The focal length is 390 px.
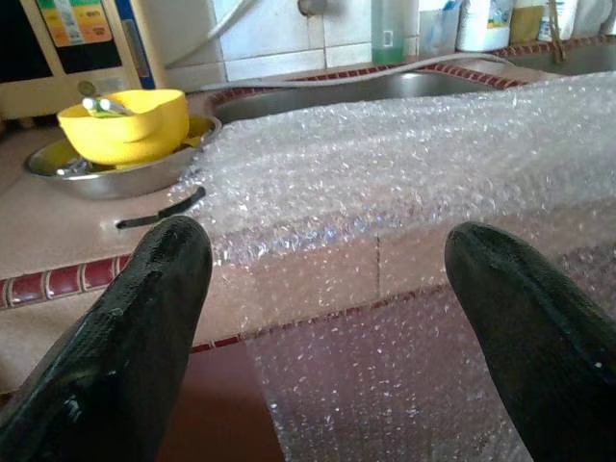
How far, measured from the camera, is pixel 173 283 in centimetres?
7.6

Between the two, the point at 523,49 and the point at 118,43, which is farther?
the point at 523,49

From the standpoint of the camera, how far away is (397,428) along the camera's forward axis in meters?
0.344

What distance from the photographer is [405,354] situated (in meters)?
0.305

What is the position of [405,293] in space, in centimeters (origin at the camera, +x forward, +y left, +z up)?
(27.7, -6.7, -4.3)

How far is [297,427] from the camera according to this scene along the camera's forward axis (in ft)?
1.036

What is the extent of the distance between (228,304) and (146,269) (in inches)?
7.05

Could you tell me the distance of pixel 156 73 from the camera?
21.50 inches

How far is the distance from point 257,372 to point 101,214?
17.1 cm

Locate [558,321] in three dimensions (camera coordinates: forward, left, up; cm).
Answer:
(6.4, -4.1, -1.5)

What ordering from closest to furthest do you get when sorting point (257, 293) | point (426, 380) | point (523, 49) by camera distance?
1. point (257, 293)
2. point (426, 380)
3. point (523, 49)

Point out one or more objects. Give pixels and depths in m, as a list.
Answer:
- steel dish (106, 174): 0.288 m

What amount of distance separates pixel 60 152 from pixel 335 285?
0.967ft

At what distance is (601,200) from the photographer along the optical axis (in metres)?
0.275

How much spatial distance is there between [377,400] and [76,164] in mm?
334

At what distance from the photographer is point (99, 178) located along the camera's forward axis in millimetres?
289

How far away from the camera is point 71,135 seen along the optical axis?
32.7 cm

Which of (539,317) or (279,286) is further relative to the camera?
(279,286)
